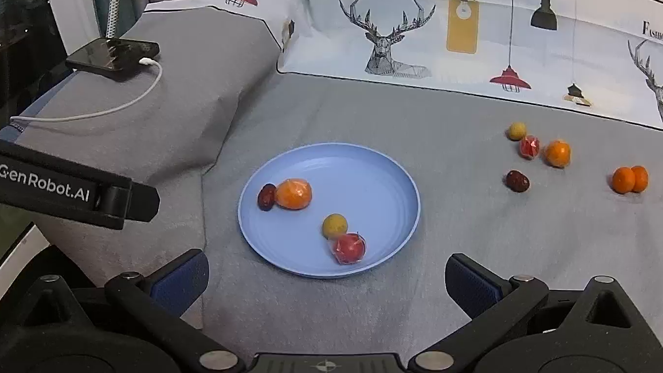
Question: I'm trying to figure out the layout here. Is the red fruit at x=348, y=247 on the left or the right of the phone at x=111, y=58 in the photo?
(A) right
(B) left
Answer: (A)

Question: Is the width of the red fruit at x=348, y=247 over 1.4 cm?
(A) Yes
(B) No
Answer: (A)

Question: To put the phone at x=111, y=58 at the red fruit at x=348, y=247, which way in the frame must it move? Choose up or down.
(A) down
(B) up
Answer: (A)

